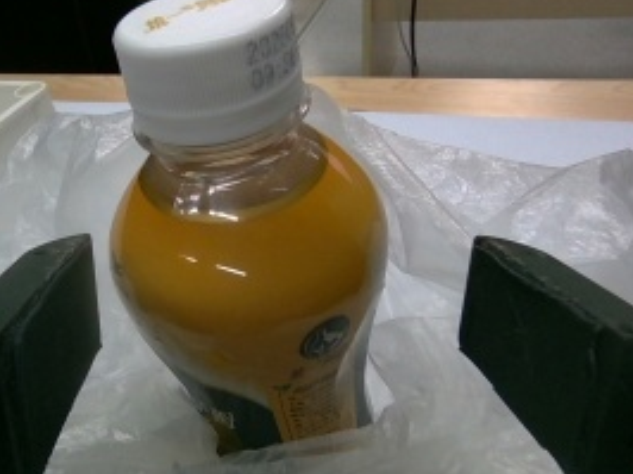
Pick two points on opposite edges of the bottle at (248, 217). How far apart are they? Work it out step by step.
Real size ≈ 5.2 cm
Endpoints: (115, 217), (384, 217)
Size in pixels = 384 - 115 = 269 px
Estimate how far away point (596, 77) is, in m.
1.71
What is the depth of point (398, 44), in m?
1.57
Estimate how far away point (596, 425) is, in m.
0.07
